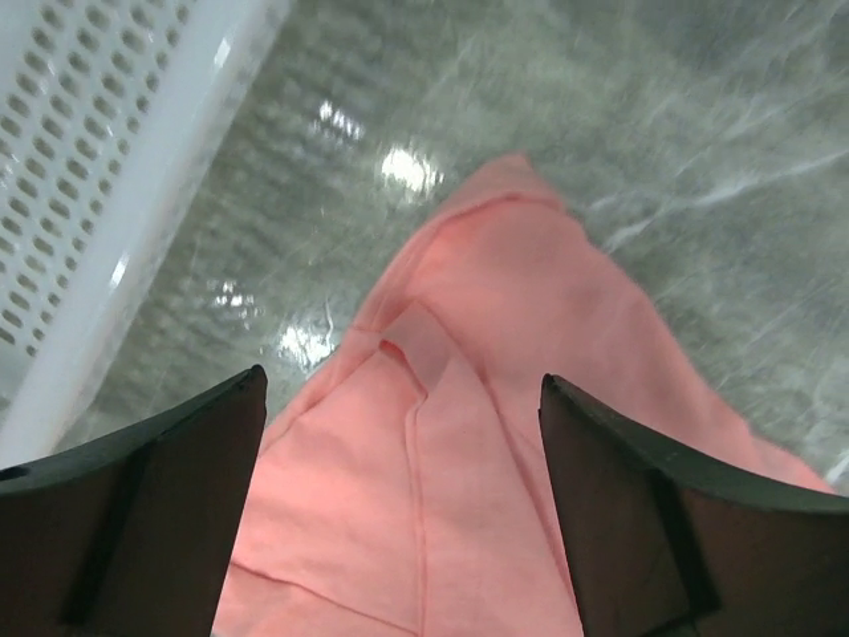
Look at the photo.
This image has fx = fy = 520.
Operator: Are my finger tips less than 0.2 metres off from the pink cloth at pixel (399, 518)?
Robot: yep
